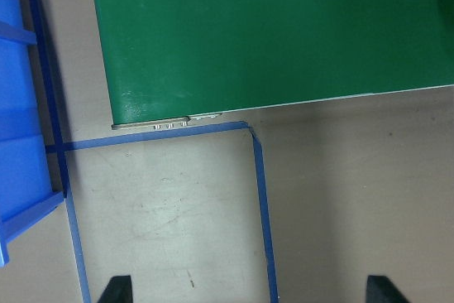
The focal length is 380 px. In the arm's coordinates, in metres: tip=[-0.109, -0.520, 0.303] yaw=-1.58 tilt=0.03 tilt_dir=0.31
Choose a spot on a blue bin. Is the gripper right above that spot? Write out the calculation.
Blue bin: pixel (7, 194)
Going straight down, the gripper lands at: (237, 170)
Gap right in the image ≈ -0.226 m
Gap up in the image ≈ -0.002 m
Image right, in the arm's axes = (cos(yaw), sin(yaw)) = (cos(-1.58), sin(-1.58)) = (-0.009, -1.000)
Image up, in the arm's axes = (-sin(yaw), cos(yaw)) = (1.000, -0.009)
Move = gap right × image right + gap up × image up = -0.226 × (-0.009, -1.000) + (-0.002) × (1.000, -0.009) = (0.000, 0.226) m
Goal = tip + move = (-0.109, -0.520) + (0.000, 0.226) = (-0.109, -0.294) m
Length of the move = √(0.000² + 0.226²) = 0.226 m
Lined up (within 0.02 m)? 0.226 ≥ 0.02, so no
